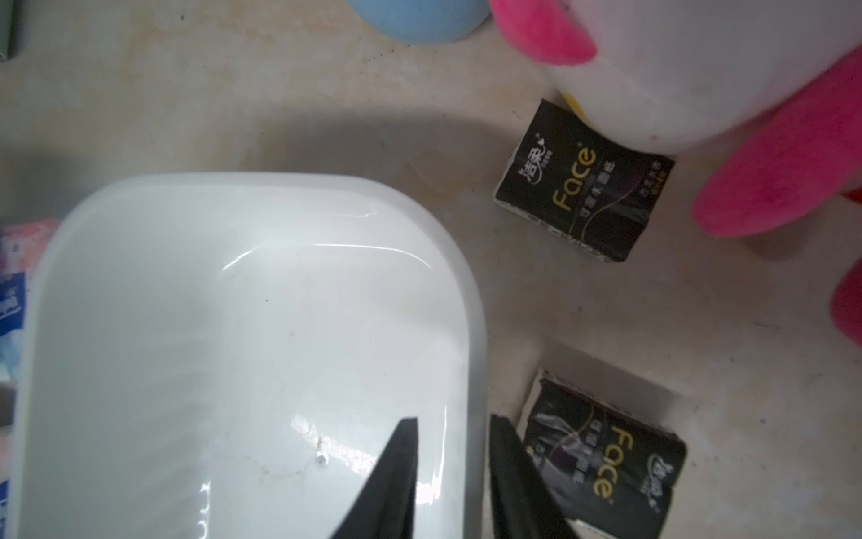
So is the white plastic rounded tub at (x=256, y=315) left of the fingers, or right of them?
Left.

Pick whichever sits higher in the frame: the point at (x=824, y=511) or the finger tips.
The finger tips.

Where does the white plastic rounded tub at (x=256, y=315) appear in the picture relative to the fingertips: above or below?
Above.

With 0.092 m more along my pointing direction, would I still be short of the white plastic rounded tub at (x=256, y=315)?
No.

